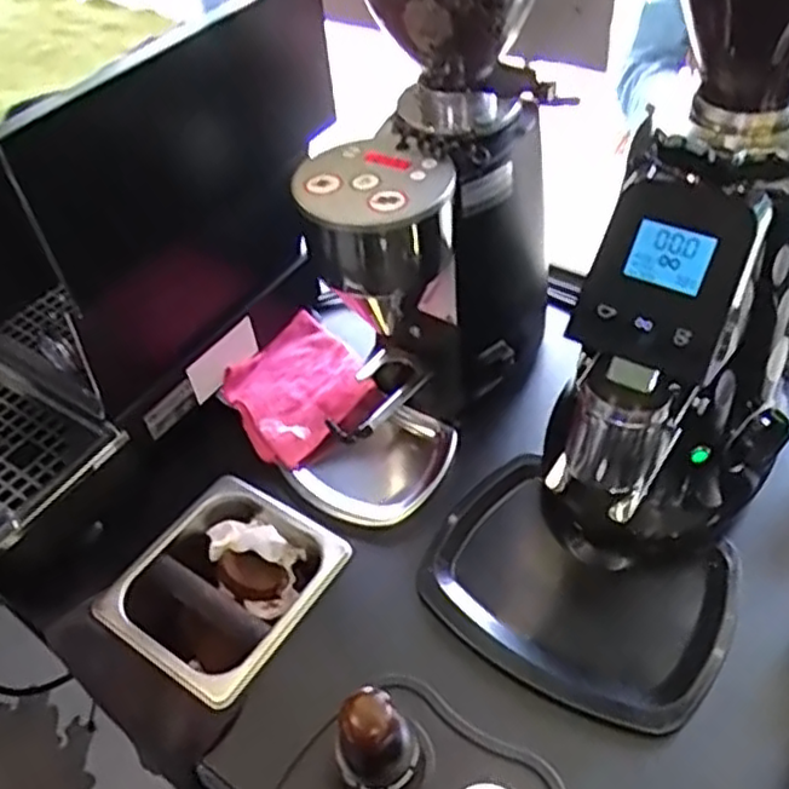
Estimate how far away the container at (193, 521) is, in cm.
71.2
